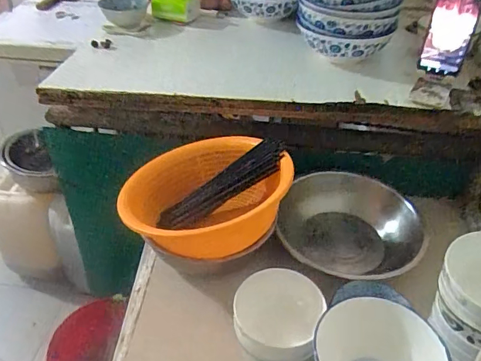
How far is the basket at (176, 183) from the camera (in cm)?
77.4
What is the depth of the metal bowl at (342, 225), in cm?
81.9
